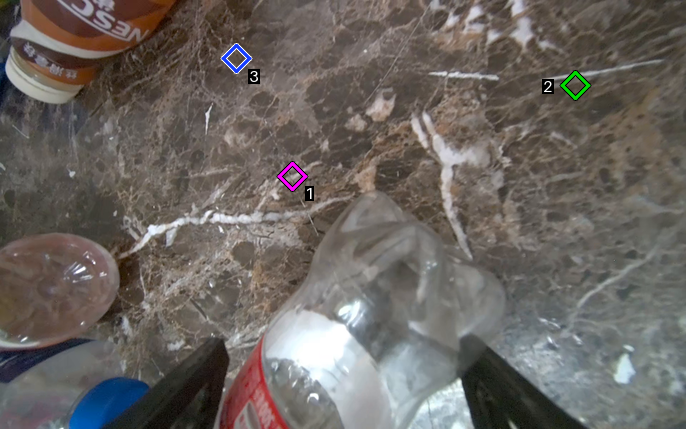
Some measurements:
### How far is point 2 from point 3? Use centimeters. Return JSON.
{"result_cm": 17.4}

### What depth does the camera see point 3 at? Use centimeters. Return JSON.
{"result_cm": 14.8}

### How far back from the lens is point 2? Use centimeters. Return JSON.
{"result_cm": 10.1}

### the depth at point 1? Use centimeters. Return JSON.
{"result_cm": 13.7}

